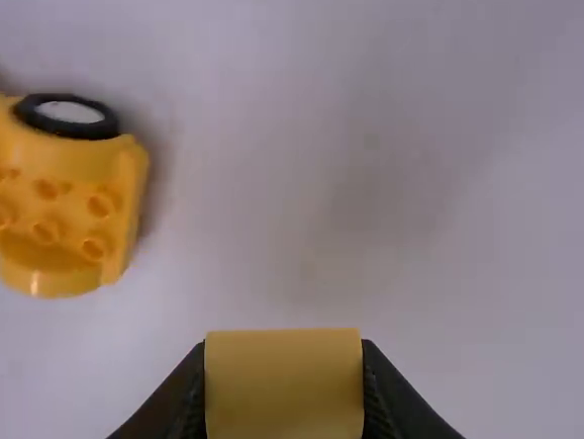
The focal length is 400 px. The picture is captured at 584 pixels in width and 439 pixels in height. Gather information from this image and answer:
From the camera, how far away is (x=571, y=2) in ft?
0.337

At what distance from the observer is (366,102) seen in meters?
0.118

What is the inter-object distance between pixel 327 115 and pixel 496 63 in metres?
0.049

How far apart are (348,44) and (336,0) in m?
0.011

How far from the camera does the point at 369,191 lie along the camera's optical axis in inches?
5.17

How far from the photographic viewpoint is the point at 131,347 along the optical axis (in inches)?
6.89

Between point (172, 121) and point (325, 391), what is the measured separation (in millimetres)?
92

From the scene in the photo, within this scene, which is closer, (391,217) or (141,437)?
(141,437)

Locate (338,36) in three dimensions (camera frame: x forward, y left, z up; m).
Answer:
(0.111, -0.013, 0.051)

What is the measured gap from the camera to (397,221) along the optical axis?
0.135 metres

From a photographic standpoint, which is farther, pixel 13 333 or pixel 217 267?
pixel 13 333

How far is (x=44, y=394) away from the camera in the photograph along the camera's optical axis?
0.196m

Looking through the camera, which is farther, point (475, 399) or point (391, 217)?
point (475, 399)

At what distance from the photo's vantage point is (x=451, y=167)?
12.5cm

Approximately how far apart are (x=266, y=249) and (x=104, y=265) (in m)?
0.055

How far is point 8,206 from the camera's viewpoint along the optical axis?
0.392ft

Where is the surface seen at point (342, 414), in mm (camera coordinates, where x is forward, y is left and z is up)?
(79, -10, -39)
